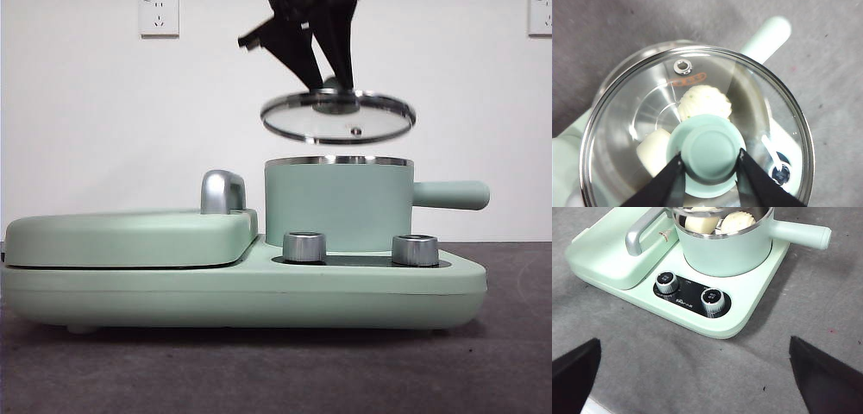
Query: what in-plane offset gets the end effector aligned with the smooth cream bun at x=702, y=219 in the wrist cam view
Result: Right 1.1cm / up 0.3cm
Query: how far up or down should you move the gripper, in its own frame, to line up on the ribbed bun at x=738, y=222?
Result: Up 0.2cm
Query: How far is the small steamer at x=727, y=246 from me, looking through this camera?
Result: 39.3cm
